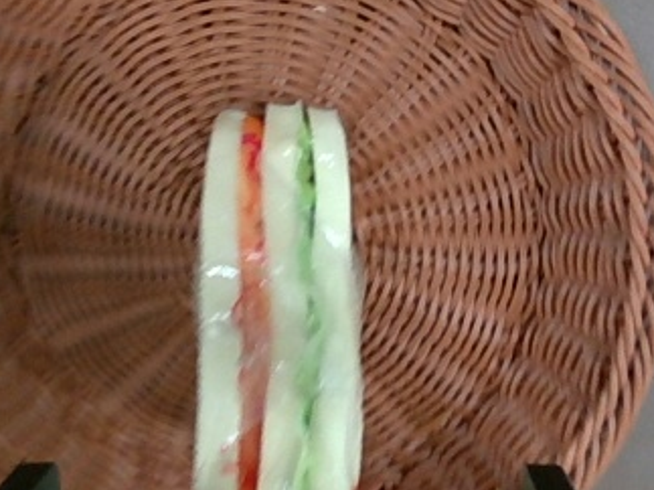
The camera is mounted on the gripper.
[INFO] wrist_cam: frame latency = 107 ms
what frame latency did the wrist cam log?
107 ms
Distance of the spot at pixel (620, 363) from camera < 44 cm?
yes
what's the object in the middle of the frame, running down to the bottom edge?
It looks like a layered sandwich in clear plastic wrap.
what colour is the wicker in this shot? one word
Brown
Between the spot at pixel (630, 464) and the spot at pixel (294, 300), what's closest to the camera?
the spot at pixel (294, 300)
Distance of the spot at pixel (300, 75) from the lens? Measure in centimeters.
approximately 30.0 cm
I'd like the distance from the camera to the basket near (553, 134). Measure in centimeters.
approximately 28.4 cm
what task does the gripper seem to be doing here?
It seems to be picking up or placing a wrapped sandwich in a wicker basket.
